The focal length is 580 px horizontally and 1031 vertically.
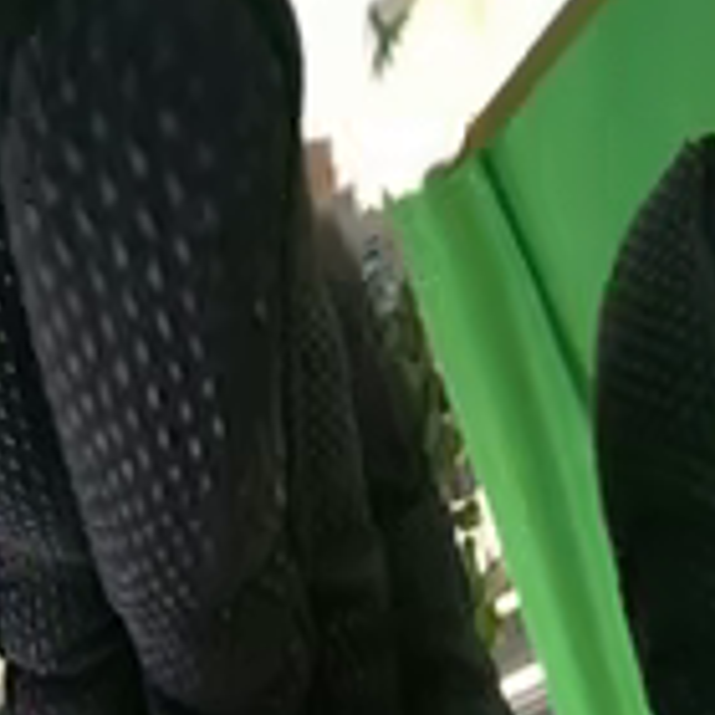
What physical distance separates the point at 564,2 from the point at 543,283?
1013mm

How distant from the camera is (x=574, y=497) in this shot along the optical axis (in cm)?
130.6

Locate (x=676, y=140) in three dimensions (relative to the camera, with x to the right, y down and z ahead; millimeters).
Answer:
(569, -217, 1134)

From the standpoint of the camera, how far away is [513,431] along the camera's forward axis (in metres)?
1.326

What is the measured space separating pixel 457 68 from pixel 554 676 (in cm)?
124.6

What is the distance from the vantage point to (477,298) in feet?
4.417

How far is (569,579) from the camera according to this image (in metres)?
1.301

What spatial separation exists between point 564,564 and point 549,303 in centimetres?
32.1

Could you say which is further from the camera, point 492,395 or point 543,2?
point 492,395

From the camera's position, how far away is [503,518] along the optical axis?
1357 millimetres

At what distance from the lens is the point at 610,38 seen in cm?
119.0

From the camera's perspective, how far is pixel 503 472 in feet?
4.395

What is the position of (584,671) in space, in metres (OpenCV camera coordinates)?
(0.483, 0.381, 1.275)

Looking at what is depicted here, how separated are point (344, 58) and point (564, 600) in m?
1.198

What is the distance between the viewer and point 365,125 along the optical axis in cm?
23.9

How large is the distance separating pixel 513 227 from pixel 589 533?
0.407 m

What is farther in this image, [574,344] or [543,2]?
[574,344]

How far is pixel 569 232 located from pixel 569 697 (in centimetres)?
56.2

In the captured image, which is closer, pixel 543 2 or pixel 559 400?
pixel 543 2

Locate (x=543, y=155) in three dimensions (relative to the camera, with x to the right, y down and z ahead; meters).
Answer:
(0.385, -0.235, 1.289)

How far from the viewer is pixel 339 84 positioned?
0.254 meters
